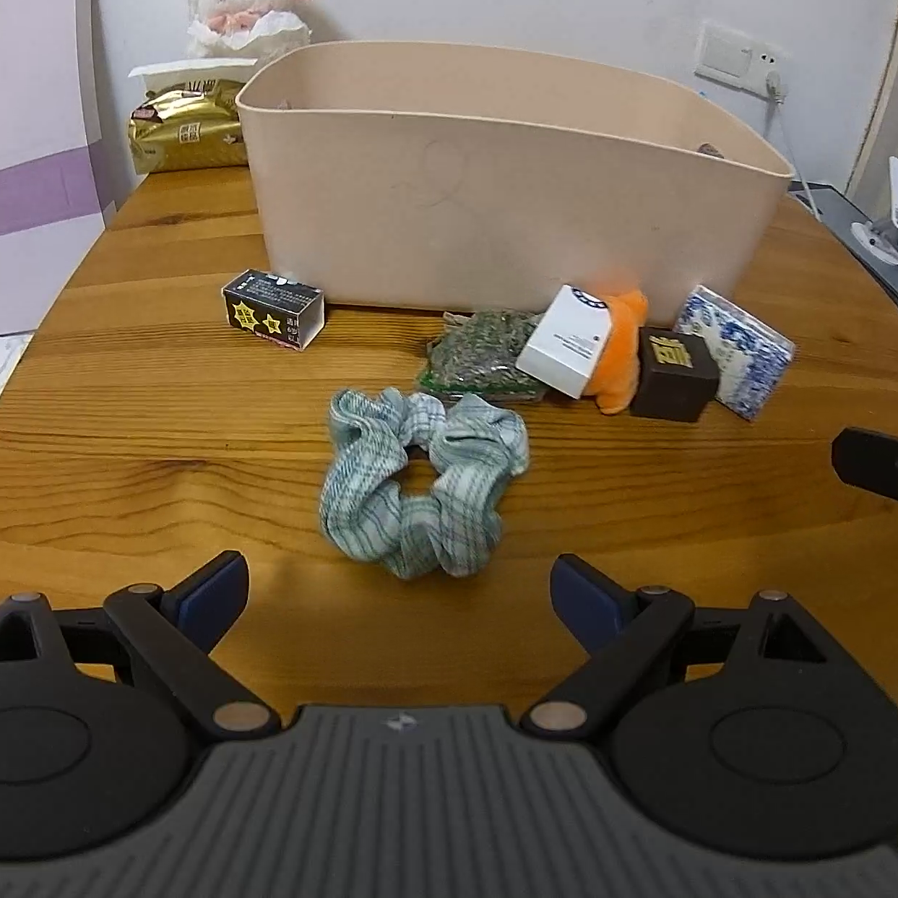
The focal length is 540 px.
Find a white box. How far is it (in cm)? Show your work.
Pixel: (563, 351)
Edge pixels: (539, 324), (600, 356)
Size in the image = sqrt((600 - 539)**2 + (356 - 324)**2) = 69 px
Real size ~ 3.0 cm
Distance from the camera = focal length * real size / size in the image = 540 * 3.0 / 69 = 23.5 cm
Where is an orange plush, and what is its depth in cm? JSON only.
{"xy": [615, 378], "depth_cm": 23.0}
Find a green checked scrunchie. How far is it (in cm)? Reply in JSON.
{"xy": [474, 443], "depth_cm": 17.9}
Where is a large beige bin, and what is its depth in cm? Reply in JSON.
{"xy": [418, 175], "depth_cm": 20.9}
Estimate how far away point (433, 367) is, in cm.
23.4
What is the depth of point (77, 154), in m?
0.489
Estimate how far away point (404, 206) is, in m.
0.222
